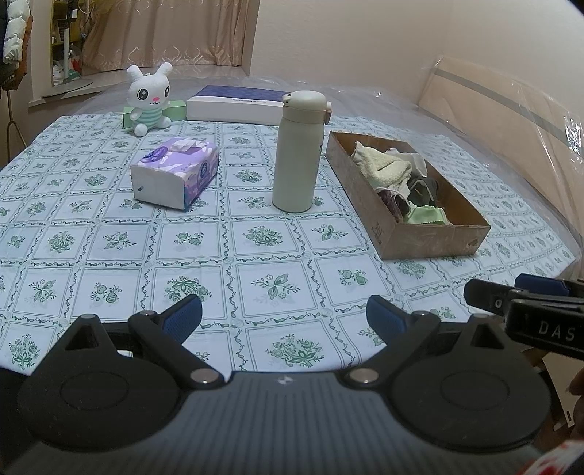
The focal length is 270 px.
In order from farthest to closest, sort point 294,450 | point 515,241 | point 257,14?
point 257,14 > point 515,241 > point 294,450

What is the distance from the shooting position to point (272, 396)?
2.04 inches

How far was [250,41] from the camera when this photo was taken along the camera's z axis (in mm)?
1363

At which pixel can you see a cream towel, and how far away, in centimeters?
[383, 168], 49.7 centimeters

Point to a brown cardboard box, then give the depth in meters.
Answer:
(430,239), 0.361 meters

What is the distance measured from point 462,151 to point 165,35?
2196 mm

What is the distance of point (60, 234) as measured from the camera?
304mm

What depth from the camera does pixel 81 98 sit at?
1137 mm

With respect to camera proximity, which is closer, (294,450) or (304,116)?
(294,450)

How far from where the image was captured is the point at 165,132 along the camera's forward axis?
62.7cm

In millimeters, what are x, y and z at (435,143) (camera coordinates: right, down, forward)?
(615, -364, 952)

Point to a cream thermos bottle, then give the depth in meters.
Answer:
(298, 151), 0.374 meters

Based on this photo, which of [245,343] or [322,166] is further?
[322,166]

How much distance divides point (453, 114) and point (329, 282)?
1693mm

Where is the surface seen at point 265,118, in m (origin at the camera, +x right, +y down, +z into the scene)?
(-0.057, -0.320, 0.725)

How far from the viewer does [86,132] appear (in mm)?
580

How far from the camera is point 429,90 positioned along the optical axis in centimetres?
157.3

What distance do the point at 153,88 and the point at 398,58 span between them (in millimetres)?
1622

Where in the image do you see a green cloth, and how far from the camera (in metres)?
(427, 216), 0.373 metres

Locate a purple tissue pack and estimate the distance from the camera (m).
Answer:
(177, 173), 0.357 m

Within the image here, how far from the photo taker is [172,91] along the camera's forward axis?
96.4 centimetres

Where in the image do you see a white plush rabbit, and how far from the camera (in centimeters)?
(150,96), 54.9 centimeters
